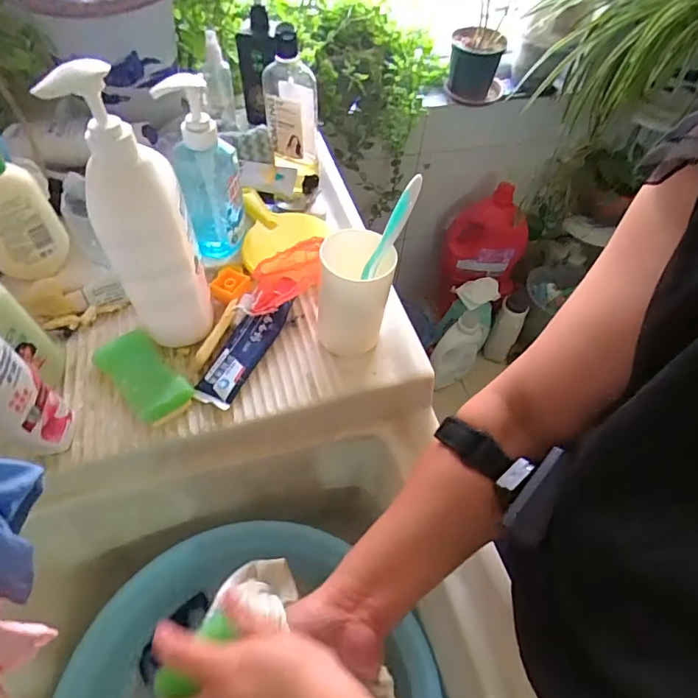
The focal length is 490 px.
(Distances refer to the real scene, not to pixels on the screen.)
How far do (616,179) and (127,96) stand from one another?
1456 mm

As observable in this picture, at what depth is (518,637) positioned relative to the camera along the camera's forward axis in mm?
368

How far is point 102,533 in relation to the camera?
495mm

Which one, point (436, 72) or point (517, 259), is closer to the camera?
point (436, 72)

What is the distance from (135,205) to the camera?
400mm

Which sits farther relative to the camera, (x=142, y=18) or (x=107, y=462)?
(x=142, y=18)

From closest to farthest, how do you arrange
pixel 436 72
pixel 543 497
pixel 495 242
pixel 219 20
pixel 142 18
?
pixel 543 497, pixel 142 18, pixel 219 20, pixel 436 72, pixel 495 242

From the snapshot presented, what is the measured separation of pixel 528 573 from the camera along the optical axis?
354 millimetres

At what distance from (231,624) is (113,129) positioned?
367 millimetres

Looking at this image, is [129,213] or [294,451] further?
[294,451]

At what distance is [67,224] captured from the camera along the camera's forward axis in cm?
53.5

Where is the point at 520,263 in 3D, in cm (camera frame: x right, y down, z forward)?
(59.3, -29.3, 167.7)

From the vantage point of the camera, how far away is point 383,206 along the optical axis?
1.463 metres

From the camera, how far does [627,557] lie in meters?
0.257

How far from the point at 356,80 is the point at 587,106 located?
64.2 centimetres

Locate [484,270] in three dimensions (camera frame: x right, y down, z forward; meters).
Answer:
(0.464, -0.268, 1.659)

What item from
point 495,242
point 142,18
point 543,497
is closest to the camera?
point 543,497

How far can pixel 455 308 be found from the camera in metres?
1.643

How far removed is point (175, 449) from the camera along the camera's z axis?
459mm

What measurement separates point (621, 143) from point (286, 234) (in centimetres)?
139.1

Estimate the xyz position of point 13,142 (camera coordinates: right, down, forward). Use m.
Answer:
(-0.440, -0.271, 0.637)

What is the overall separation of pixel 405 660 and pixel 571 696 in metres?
0.163

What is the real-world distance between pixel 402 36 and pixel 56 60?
830 millimetres
